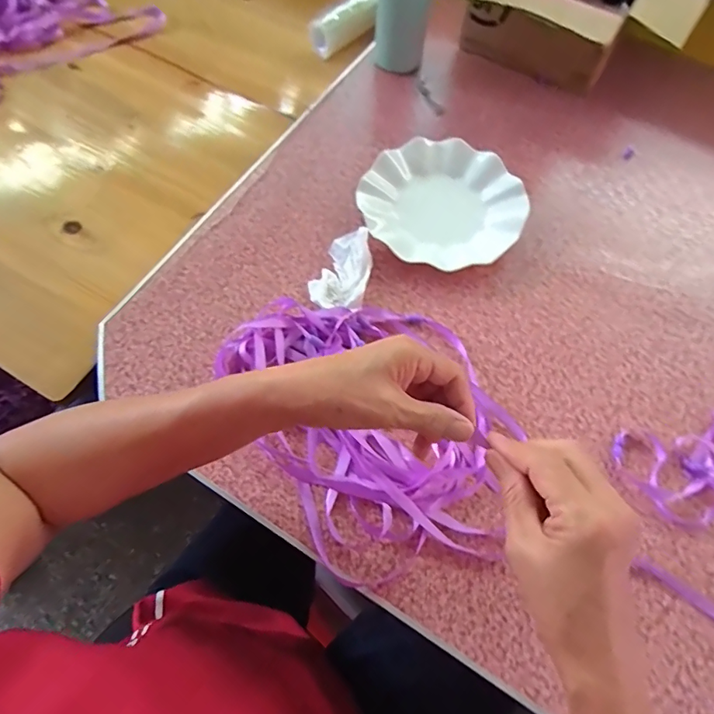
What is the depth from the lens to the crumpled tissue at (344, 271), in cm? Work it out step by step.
Edges: (361, 226), (336, 307)
Actual size across the view ~ 9.2 cm
Size in pixels = sqrt((361 - 336)**2 + (307 - 226)**2) = 85 px
Focal length ~ 480 px
Distance from the camera = focal length * actual size / size in pixels = 480 * 9.2 / 85 = 52.0 cm
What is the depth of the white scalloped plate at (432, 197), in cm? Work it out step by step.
Edges: (356, 205), (530, 205)
Actual size across the view ~ 20.1 cm
Size in pixels = 530 - 356 = 174 px
Distance from the camera = focal length * actual size / size in pixels = 480 * 20.1 / 174 = 55.4 cm
